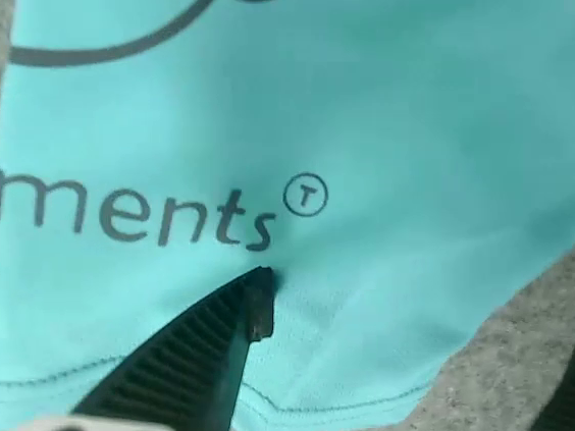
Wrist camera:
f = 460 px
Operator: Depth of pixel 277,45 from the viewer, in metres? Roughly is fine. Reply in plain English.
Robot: Maybe 0.11 metres.
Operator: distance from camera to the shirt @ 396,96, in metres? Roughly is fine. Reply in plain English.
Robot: Its depth is about 0.12 metres.
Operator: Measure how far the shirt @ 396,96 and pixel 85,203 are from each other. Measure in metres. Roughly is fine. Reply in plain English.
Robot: About 0.09 metres.
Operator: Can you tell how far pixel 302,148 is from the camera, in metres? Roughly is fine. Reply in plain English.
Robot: I'd estimate 0.12 metres.
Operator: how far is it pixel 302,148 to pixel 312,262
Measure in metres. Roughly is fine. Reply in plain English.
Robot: About 0.04 metres apart.
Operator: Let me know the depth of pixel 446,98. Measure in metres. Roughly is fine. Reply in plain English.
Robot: Pixel 446,98 sits about 0.12 metres away.
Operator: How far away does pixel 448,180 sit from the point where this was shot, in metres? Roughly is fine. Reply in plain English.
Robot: About 0.13 metres from the camera.
